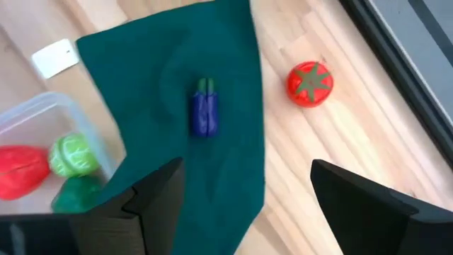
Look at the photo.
Suppose the image is cut in two down the middle and only the right piece is saved. Is the red toy fruit at (310, 80) in the saved piece?
[a] no [b] yes
=> [b]
Looking from the camera, should the label 'the red tomato at (24, 166) is on the right of the red toy fruit at (310, 80)' be rejected?
[a] yes [b] no
=> [a]
